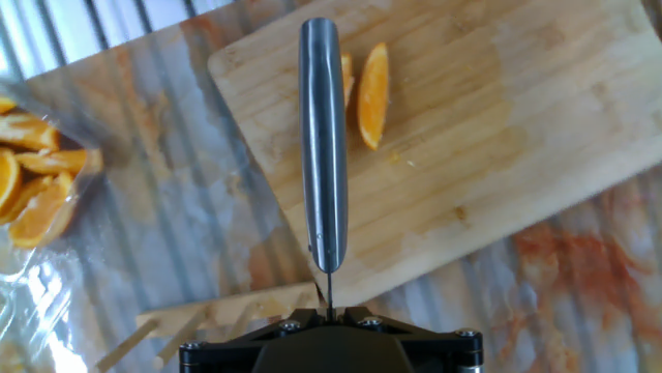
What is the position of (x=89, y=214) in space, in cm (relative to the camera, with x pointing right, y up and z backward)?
(-21.5, -1.9, -41.0)

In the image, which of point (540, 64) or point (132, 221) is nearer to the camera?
point (540, 64)

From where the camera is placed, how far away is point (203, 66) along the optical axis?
0.397 metres

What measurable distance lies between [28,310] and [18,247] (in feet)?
0.228

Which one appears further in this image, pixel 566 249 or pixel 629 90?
pixel 566 249

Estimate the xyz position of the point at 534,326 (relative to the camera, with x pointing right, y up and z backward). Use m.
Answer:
(0.172, -0.116, -0.406)

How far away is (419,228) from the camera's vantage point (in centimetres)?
38.5

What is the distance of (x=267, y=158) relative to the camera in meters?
0.385

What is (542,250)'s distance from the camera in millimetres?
402

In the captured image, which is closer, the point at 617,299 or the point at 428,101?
the point at 428,101

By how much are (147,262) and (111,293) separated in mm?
43

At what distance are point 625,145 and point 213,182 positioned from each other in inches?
13.42

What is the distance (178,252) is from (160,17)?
0.201 m

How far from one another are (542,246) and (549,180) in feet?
0.194

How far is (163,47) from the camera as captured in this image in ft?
1.301

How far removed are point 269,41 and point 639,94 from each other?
0.300 meters

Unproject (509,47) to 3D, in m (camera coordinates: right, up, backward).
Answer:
(0.139, 0.116, -0.374)

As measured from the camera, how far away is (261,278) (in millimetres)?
409

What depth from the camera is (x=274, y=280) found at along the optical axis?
40.9 centimetres

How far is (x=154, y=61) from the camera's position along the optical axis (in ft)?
1.305

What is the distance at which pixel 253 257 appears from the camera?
1.339ft
